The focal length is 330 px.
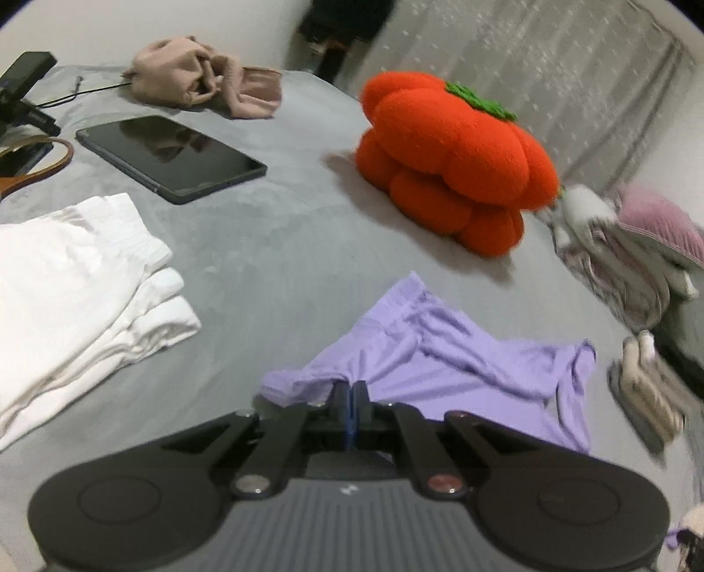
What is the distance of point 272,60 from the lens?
6.048 ft

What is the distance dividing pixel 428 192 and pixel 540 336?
0.276m

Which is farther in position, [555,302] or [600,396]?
[555,302]

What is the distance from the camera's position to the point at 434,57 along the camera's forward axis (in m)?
1.779

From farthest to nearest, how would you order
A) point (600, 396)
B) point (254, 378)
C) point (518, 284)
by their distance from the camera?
1. point (518, 284)
2. point (600, 396)
3. point (254, 378)

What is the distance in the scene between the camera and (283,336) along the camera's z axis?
0.229 metres

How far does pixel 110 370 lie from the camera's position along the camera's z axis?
14.6 centimetres

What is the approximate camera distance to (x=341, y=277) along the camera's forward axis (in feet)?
1.013

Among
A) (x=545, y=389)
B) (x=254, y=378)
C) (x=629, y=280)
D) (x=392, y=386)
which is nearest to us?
(x=254, y=378)

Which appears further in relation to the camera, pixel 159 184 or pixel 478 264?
pixel 478 264

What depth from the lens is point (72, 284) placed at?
0.156 metres

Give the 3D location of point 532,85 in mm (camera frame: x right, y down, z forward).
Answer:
(1265, -1559, 1617)

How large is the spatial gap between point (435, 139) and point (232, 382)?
0.370m

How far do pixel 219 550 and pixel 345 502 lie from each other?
2.8 cm

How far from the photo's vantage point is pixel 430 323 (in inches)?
11.38

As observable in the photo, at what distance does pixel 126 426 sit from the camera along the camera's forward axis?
13.5cm

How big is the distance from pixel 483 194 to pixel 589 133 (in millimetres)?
2215

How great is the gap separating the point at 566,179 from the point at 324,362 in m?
2.511

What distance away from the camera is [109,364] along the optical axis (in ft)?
0.481

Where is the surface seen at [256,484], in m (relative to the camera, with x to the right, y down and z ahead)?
(-0.020, 0.037, 0.062)

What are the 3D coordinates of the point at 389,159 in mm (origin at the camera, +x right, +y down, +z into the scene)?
(65, -243, 489)

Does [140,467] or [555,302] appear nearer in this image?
[140,467]

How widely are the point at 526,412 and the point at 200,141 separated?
0.516 m
